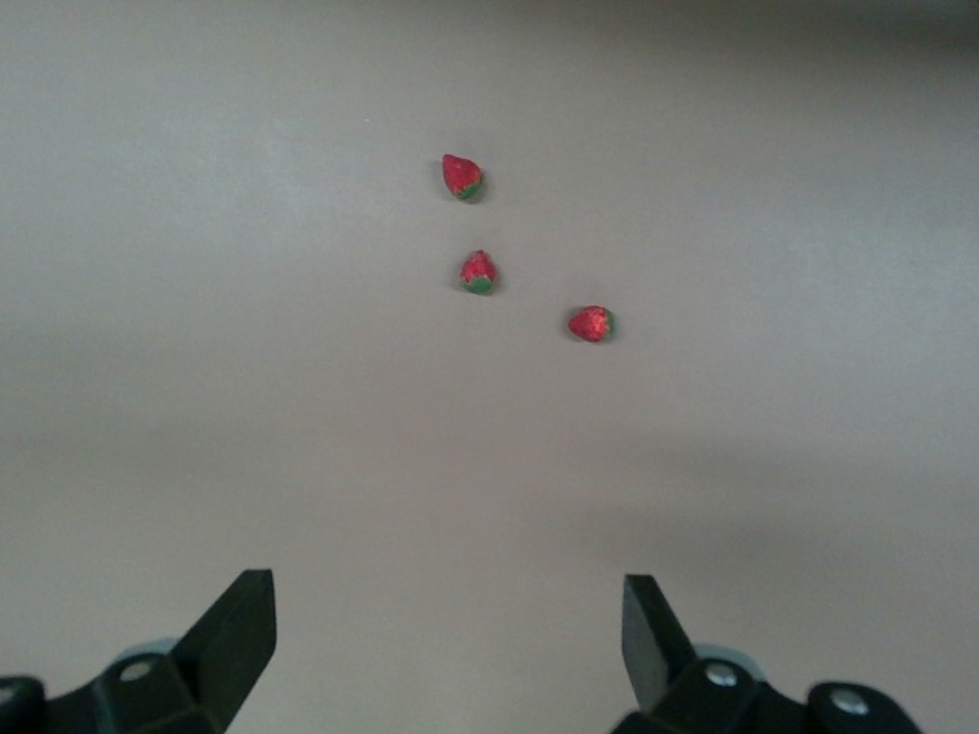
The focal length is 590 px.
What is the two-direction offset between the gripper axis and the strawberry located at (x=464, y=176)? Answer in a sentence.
The in-plane displacement from the gripper axis to the strawberry located at (x=464, y=176) amounts to 1.0 cm to the left and 18.2 cm up.
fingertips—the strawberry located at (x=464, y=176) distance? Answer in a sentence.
The straight-line distance between the gripper tips and the strawberry located at (x=464, y=176) is 40.2 cm.
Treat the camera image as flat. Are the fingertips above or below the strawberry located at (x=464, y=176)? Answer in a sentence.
In the camera image, the fingertips are below the strawberry located at (x=464, y=176).
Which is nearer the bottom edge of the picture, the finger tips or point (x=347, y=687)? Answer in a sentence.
Point (x=347, y=687) is closer to the bottom edge than the finger tips.
